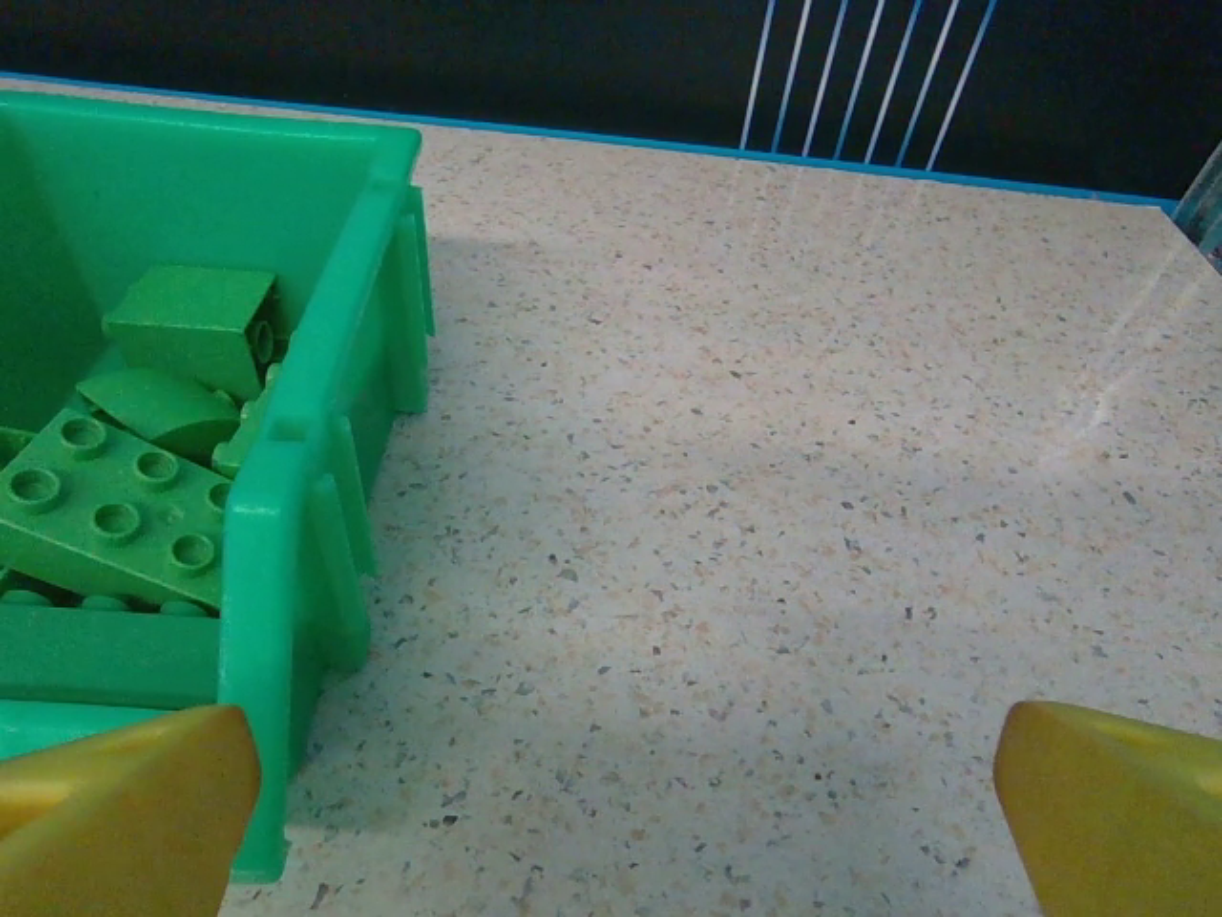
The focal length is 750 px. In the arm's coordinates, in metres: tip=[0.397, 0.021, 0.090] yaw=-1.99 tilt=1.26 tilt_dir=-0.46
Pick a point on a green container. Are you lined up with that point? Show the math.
Green container: at (117, 191)
Going straight down, the gripper lands: below the picture
Error right in the picture ≈ -0.142 m
Error up in the picture ≈ 0.164 m
Picture right, in the arm's axes = (cos(yaw), sin(yaw)) = (cos(-1.99), sin(-1.99)) = (-0.407, -0.913)
Picture up, in the arm's axes = (-sin(yaw), cos(yaw)) = (0.913, -0.407)
Move = error right × picture right + error up × picture up = -0.142 × (-0.407, -0.913) + 0.164 × (0.913, -0.407) = (0.208, 0.063) m
Target = tip + move = (0.397, 0.021) + (0.208, 0.063) = (0.605, 0.084) m
Distance to move = √(0.208² + 0.063²) = 0.217 m
Lined up (within 0.02 m)? 0.217 ≥ 0.02, so no
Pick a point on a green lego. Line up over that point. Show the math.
Green lego: at (104, 514)
Going straight down, the gripper lands: below the picture
Error right in the picture ≈ -0.106 m
Error up in the picture ≈ 0.062 m
Picture right, in the arm's axes = (cos(yaw), sin(yaw)) = (cos(-1.99), sin(-1.99)) = (-0.407, -0.913)
Picture up, in the arm's axes = (-sin(yaw), cos(yaw)) = (0.913, -0.407)
Move = error right × picture right + error up × picture up = -0.106 × (-0.407, -0.913) + 0.062 × (0.913, -0.407) = (0.100, 0.072) m
Target = tip + move = (0.397, 0.021) + (0.100, 0.072) = (0.497, 0.093) m
Distance to move = √(0.100² + 0.072²) = 0.123 m
Lined up already (within 0.02 m)? 0.123 ≥ 0.02, so no
